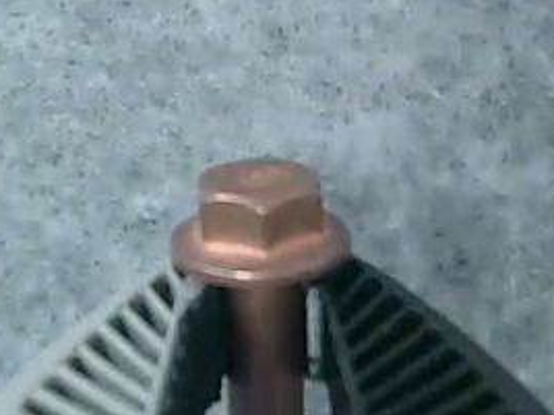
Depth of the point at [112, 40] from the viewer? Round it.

Around 18 centimeters

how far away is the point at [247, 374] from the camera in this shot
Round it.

Around 12 centimeters

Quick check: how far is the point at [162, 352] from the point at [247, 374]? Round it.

Around 2 centimeters

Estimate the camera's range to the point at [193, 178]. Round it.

Around 17 centimeters

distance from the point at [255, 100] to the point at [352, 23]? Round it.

Around 2 centimeters

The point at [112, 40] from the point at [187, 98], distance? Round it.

Around 2 centimeters

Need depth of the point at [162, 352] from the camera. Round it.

Around 10 centimeters

